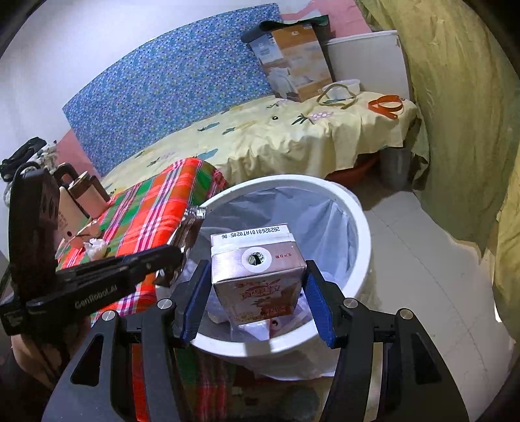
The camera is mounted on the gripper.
From the camera's view, which of right or left makes the statement 'the crumpled white wad lies to the ___ of the brown wrapper' true? Answer: left
If you cut the photo vertically between the brown wrapper and the crumpled white wad, would the crumpled white wad be on the right-hand piece? Answer: no
Would you need to add to the white trash bin located at (360, 233)'s x-coordinate to reach the centre's x? Answer: no
Does a rightward nudge carry the white trash bin located at (360, 233) toward the centre or away from the centre of the image? Answer: away from the centre
